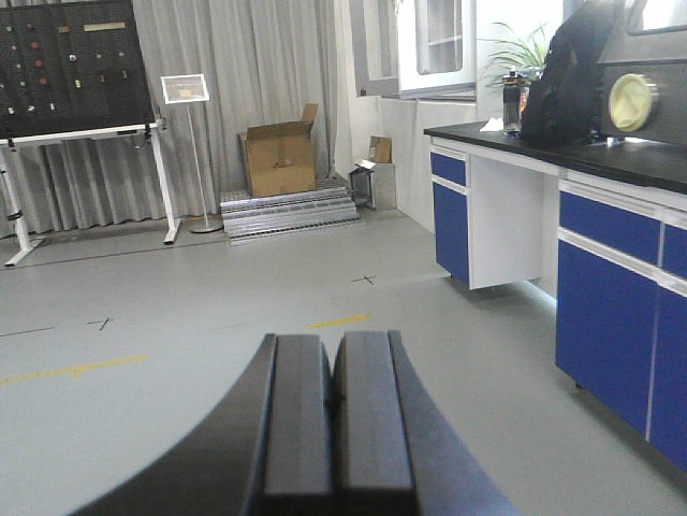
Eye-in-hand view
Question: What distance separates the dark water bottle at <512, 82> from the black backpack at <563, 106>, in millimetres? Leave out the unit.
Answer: 409

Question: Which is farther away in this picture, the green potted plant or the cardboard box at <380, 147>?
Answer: cardboard box

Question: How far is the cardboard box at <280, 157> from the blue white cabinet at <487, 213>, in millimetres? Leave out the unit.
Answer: 2048

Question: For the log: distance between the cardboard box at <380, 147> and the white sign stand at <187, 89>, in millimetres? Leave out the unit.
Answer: 1481

